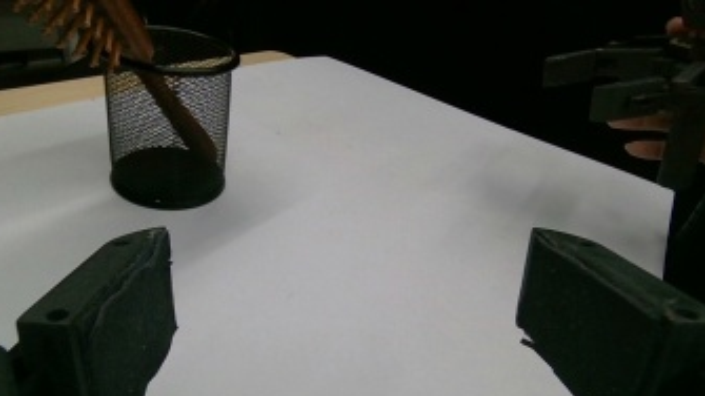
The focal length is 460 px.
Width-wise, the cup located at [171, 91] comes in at seven centimetres.
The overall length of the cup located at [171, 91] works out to thirteen centimetres.
